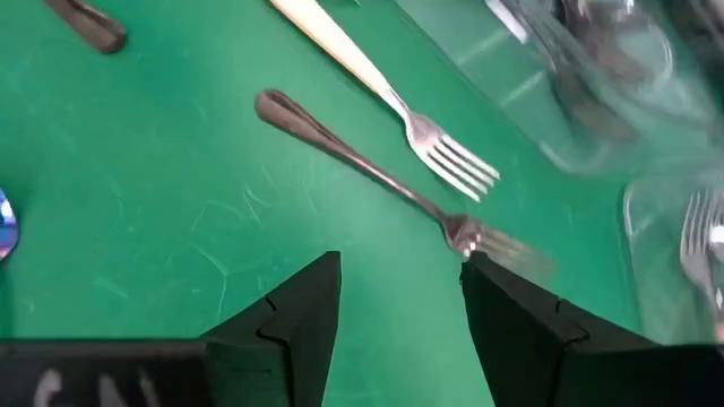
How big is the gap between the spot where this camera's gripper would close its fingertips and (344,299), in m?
0.118

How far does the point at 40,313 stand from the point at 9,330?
0.59 inches

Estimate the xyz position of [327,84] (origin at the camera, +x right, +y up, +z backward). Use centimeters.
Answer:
(-2.5, 7.8, -23.4)

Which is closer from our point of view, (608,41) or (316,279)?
(316,279)

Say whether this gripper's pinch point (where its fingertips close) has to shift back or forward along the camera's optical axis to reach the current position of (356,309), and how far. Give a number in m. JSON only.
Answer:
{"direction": "forward", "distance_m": 0.110}

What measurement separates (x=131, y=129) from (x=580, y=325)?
0.236 m

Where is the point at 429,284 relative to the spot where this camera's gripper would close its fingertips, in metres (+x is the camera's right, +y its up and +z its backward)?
(0.028, -0.031, -0.119)

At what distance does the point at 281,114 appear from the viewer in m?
0.224

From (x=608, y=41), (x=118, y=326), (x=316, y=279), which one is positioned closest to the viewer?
(x=316, y=279)

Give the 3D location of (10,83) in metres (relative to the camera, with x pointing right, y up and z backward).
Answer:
(-0.198, 0.068, -0.202)

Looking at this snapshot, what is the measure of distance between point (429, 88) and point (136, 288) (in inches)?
8.46

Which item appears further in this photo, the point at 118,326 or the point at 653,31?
the point at 653,31

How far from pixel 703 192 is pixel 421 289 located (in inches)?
8.77

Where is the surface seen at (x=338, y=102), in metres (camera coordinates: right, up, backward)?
(-0.018, 0.066, -0.234)

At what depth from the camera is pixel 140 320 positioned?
0.199 meters

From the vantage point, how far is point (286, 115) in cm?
22.4

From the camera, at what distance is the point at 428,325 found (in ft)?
0.738

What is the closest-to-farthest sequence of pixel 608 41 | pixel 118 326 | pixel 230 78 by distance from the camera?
1. pixel 118 326
2. pixel 230 78
3. pixel 608 41

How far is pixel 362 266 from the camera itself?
8.79 inches

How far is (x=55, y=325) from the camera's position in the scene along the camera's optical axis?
192 mm

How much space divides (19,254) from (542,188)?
312 millimetres

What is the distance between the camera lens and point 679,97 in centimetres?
27.5

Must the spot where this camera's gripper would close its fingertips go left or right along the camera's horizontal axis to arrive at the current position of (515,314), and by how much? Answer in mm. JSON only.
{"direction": "right", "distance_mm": 19}

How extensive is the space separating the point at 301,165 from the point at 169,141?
7.8 centimetres

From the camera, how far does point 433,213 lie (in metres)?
0.235

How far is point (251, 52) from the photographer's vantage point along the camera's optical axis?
22.8 cm

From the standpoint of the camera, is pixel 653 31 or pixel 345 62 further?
pixel 653 31
